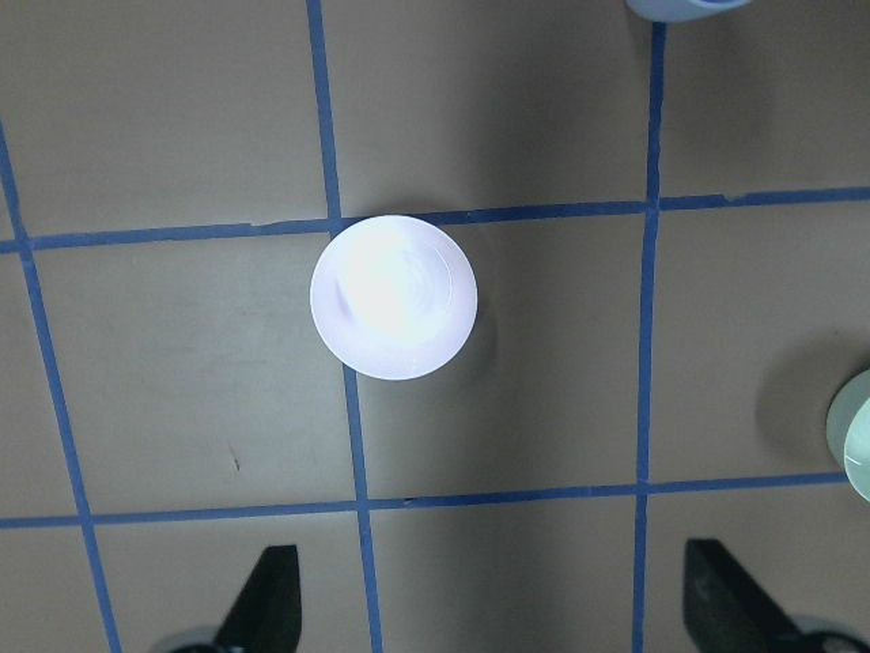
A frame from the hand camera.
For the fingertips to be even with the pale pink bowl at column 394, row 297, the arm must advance 13.4 inches.
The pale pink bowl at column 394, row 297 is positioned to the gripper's left.
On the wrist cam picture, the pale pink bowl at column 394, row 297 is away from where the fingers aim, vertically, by 1.7 inches up.
